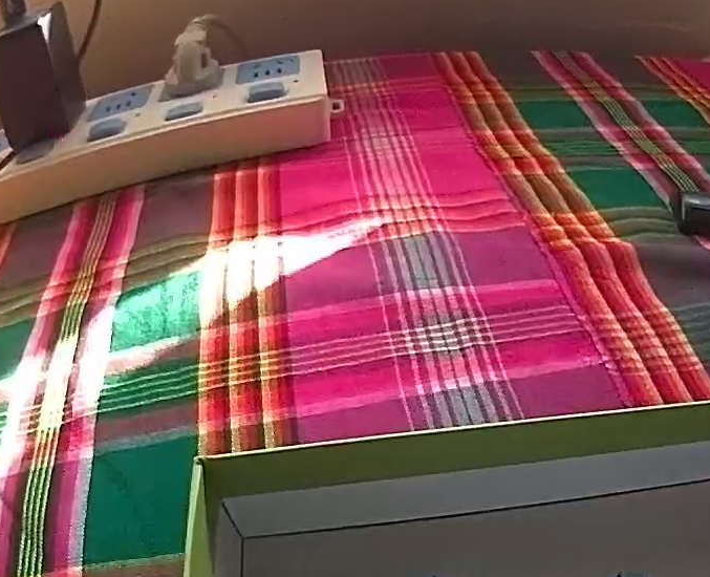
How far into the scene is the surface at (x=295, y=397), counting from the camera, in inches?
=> It's roughly 7.5 inches from the lens.
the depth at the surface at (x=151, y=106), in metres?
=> The camera is 0.320 metres from the surface at (x=151, y=106).
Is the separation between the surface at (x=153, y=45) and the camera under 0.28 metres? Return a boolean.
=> False
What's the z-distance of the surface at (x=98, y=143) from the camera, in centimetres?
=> Looks like 29.8 centimetres.
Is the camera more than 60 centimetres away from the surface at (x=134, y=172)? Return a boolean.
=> False
